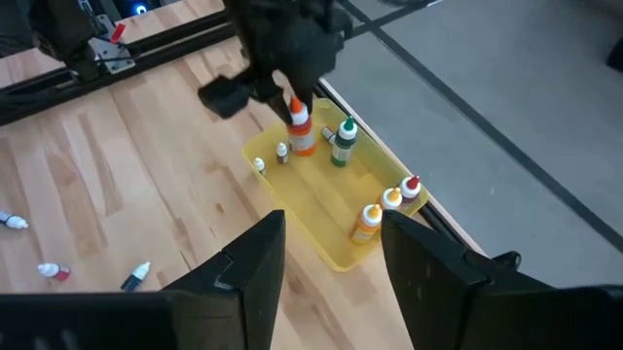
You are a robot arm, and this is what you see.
Q: Hey, how would you shift the yellow tray located at [323, 191] so it ends up where the white cap located at [282, 149] is? Use the camera's left/right, up/down and forward/back. [cm]
A: Left 7.0 cm, up 7.2 cm, back 0.7 cm
Q: how far and which way, in camera directions (left/right, up/down, forward/back), is the yellow tray located at [323, 191] from the green cap located at [348, 125]? [cm]
A: Left 3.7 cm, down 10.4 cm, forward 5.9 cm
